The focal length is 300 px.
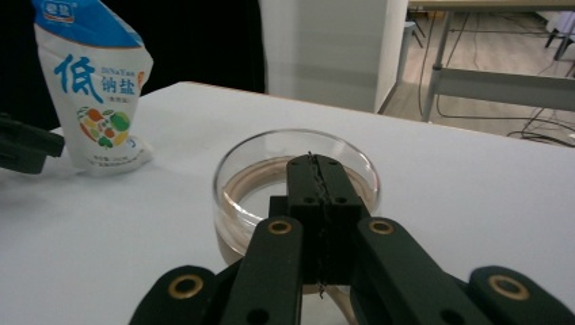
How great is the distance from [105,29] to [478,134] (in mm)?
440

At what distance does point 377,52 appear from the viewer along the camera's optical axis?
156.2cm

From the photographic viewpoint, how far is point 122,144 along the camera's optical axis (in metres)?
0.30

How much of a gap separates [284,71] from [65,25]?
1624 mm

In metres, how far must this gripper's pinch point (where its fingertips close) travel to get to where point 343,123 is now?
0.33

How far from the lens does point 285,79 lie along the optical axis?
183.7 cm

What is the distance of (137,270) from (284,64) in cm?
170.9

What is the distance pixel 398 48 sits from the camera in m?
2.09

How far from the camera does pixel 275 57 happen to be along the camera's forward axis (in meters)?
1.79

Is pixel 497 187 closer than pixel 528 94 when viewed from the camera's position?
Yes

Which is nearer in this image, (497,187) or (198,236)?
(198,236)

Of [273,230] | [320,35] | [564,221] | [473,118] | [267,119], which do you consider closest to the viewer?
[273,230]

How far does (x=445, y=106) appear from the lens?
2.09 meters

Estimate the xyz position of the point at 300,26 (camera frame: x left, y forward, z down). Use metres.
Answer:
(-0.075, 1.639, -0.758)

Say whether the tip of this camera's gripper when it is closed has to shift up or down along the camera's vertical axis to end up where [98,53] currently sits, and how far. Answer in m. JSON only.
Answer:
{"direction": "up", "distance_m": 0.105}

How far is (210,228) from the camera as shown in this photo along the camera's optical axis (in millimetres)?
259

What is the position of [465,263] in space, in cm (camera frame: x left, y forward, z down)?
(-13.4, 21.9, 7.6)

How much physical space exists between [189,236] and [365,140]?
0.24 m

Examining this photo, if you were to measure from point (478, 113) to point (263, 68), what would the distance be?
1.47 meters

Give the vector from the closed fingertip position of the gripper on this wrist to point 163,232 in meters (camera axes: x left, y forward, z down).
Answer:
(0.117, 0.144, 0.055)

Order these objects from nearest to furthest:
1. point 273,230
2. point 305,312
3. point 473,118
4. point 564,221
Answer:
1. point 273,230
2. point 305,312
3. point 564,221
4. point 473,118

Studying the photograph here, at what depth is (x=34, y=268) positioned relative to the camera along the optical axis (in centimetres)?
22.7

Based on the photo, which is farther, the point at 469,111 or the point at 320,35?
the point at 469,111

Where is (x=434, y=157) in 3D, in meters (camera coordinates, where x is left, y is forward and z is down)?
(-0.172, 0.342, -0.005)

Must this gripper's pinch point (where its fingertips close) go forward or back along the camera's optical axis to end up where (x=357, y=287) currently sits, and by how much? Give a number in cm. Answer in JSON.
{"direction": "back", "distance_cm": 3.8}

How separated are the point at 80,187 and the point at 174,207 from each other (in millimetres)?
119

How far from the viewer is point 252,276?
2.20 inches
